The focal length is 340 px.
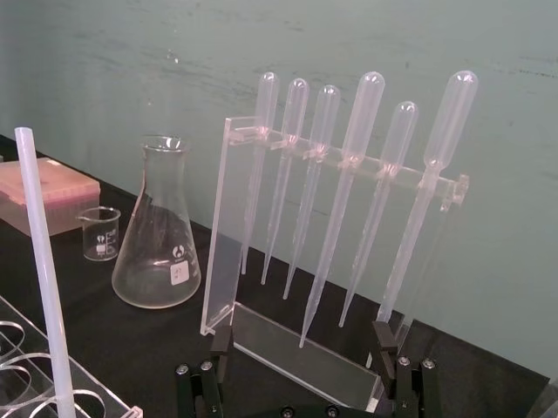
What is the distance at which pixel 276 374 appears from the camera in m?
0.277

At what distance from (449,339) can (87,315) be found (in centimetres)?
35.7

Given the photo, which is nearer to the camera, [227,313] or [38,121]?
[227,313]

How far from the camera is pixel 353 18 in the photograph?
56.6 centimetres

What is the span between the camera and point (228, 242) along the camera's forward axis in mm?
281

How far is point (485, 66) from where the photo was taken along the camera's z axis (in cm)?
49.6

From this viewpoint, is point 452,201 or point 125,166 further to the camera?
point 125,166

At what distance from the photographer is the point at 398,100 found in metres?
0.567

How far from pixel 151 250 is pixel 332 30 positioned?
0.492 meters

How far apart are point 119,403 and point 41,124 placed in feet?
4.093

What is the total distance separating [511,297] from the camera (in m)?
0.564

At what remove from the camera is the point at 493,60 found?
489 mm

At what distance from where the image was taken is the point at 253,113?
71.1 cm

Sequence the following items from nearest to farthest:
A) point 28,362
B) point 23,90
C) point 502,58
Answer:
point 28,362, point 502,58, point 23,90

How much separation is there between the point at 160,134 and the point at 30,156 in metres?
0.739

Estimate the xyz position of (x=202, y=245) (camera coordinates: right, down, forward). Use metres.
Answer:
(-0.105, 0.040, 0.451)

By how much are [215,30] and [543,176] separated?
0.643 meters

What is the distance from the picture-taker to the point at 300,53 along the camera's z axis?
0.627 metres

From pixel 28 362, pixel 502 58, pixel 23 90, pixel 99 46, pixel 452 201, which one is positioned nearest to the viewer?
pixel 452 201

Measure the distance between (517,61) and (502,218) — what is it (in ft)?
0.754

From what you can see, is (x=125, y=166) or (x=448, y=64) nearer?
(x=448, y=64)

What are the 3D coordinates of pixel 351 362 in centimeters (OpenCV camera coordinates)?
(6.1, 13.1, 30.1)

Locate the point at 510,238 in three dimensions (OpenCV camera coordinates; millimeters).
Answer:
(362, 38, 540)
